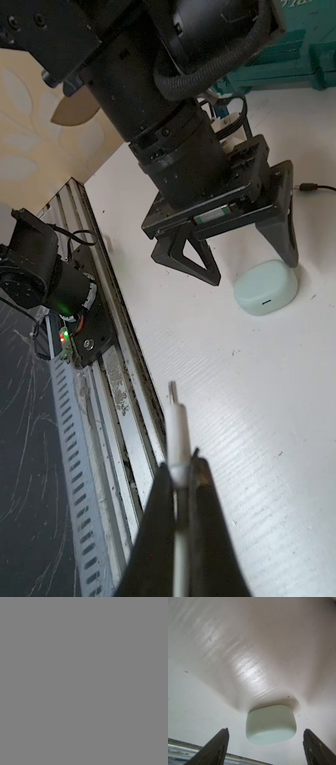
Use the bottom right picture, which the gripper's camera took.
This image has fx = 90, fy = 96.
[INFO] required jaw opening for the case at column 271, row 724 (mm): 56
